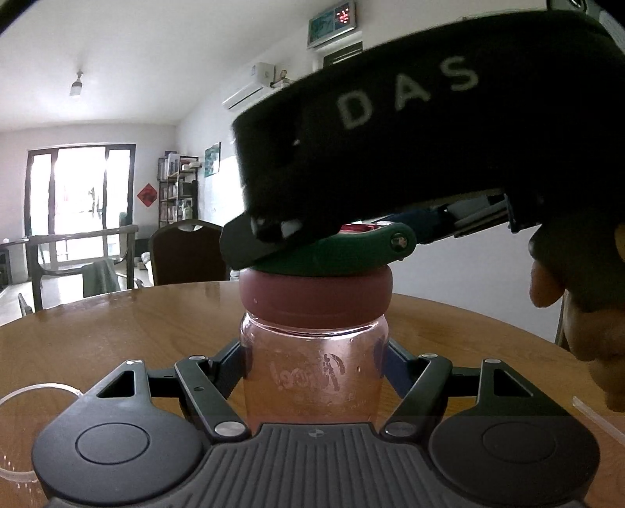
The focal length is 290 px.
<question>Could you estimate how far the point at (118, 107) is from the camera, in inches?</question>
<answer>125.5 in from the camera.</answer>
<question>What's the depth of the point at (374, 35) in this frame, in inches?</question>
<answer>Looks like 59.1 in.</answer>
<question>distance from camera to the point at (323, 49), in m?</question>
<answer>Somewhere near 1.861 m.</answer>
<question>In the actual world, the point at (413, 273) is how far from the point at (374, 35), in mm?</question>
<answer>The distance is about 1662 mm.</answer>
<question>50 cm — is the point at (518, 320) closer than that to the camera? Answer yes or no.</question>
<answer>no</answer>
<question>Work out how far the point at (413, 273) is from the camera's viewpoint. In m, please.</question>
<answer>It's about 1.657 m away.</answer>
